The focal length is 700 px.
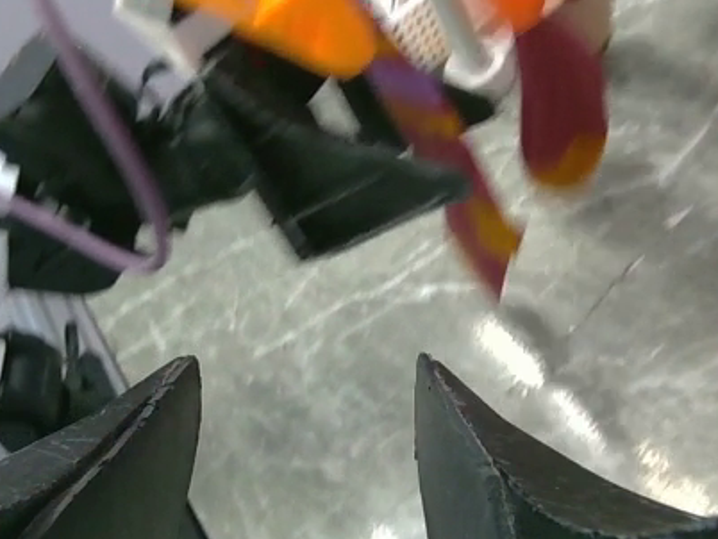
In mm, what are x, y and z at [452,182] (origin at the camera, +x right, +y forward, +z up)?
(40, 304, 37)

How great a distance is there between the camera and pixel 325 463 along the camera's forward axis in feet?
1.749

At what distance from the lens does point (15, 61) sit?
1.110ft

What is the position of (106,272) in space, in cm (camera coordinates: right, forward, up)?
(-14.8, 40.4, -0.2)

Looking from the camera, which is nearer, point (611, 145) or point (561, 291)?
point (561, 291)

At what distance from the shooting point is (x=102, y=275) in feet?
1.335

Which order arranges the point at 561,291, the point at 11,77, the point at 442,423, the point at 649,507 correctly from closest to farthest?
1. the point at 649,507
2. the point at 442,423
3. the point at 11,77
4. the point at 561,291

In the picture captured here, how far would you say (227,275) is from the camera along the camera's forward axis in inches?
27.13

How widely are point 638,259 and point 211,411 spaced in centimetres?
36.9

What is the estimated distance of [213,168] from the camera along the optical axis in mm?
334

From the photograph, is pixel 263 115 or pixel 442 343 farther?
pixel 442 343

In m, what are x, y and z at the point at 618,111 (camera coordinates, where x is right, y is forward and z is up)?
(0.207, 0.570, 0.126)

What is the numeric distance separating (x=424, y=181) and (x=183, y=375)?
191 millimetres

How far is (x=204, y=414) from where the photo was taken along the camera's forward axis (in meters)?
0.615

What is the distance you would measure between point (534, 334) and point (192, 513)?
0.312 metres

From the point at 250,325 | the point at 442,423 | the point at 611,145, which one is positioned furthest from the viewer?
the point at 250,325

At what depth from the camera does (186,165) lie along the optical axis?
0.347m

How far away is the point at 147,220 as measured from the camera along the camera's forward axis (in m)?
0.383

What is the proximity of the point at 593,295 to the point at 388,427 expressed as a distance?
176 mm

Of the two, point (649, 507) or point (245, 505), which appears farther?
point (245, 505)

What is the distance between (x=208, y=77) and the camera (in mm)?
285

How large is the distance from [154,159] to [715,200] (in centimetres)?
37.9

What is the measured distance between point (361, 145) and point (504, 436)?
0.704 ft
